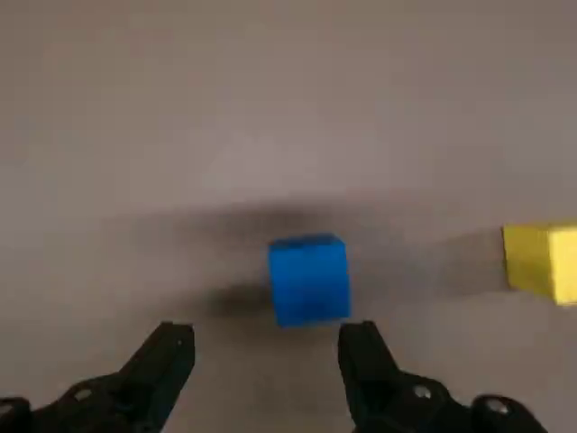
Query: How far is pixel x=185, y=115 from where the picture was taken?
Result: around 257 mm
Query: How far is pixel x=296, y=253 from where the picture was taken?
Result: around 219 mm
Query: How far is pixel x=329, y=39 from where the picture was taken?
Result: around 259 mm
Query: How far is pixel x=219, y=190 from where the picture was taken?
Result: around 262 mm
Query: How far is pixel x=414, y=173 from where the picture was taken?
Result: around 269 mm
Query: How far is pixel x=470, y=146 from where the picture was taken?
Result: around 269 mm
